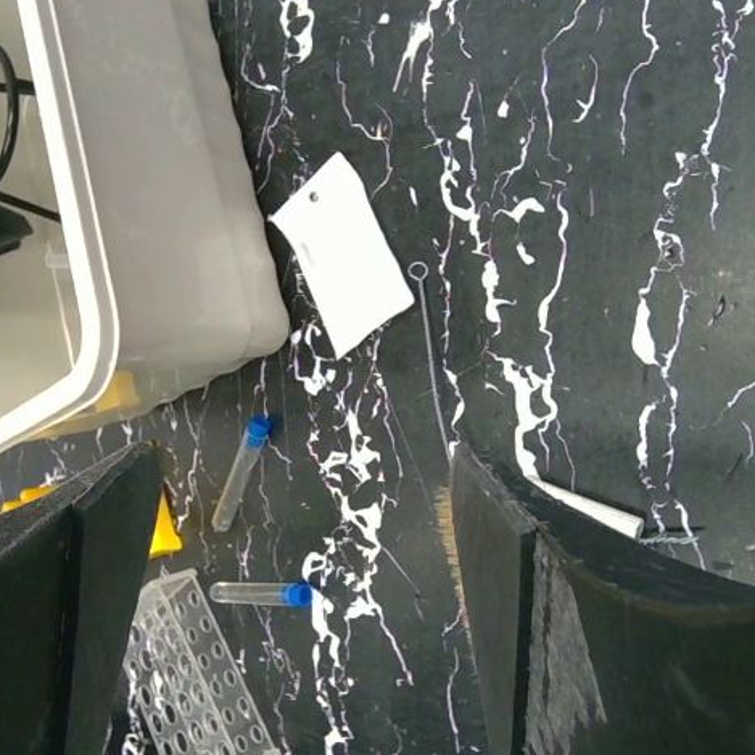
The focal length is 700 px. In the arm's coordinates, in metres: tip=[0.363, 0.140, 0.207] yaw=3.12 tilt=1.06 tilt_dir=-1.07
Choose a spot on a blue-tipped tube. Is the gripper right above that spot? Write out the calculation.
Blue-tipped tube: pixel (258, 429)
Where the gripper would land: (615, 411)
Offset right in the image ≈ -0.207 m
Offset up in the image ≈ -0.017 m
Image right, in the arm's axes = (cos(yaw), sin(yaw)) = (cos(3.12), sin(3.12)) = (-1.000, 0.022)
Image up, in the arm's axes = (-sin(yaw), cos(yaw)) = (-0.022, -1.000)
Move = offset right * image right + offset up * image up = -0.207 * (-1.000, 0.022) + (-0.017) * (-0.022, -1.000) = (0.207, 0.012) m
New position = tip + move = (0.363, 0.140) + (0.207, 0.012) = (0.570, 0.152) m
Distance to move = sqrt(0.207^2 + 0.012^2) = 0.207 m
Lined up (within 0.02 m)? 0.207 >= 0.02, so no
